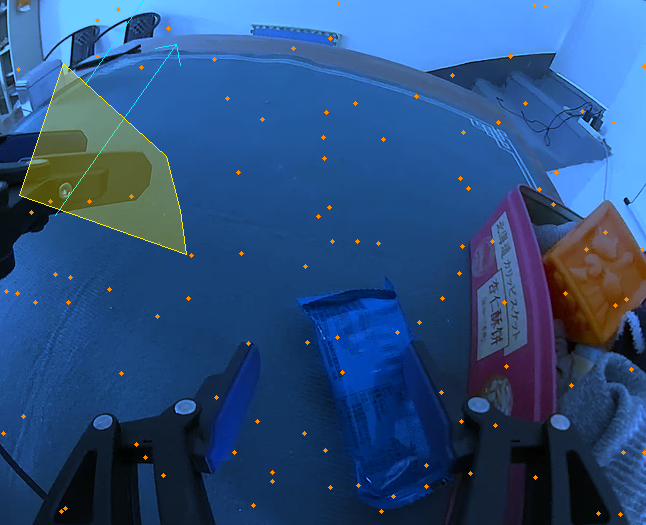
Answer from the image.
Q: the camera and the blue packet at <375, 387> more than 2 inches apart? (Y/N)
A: Y.
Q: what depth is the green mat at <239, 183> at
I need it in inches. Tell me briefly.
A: About 7.8 inches from the camera.
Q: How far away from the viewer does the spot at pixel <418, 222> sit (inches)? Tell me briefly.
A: Estimated at 8.1 inches.
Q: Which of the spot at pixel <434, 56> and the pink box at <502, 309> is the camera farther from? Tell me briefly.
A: Farther: the spot at pixel <434, 56>
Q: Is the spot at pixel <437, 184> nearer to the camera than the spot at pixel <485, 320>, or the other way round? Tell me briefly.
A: The spot at pixel <485, 320> sits closer.
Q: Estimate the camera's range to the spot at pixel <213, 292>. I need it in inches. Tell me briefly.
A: Around 5.7 inches.
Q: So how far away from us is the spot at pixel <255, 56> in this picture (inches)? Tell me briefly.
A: 15.5 inches from the camera.
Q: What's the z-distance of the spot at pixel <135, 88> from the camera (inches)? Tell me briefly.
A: About 11.4 inches from the camera.
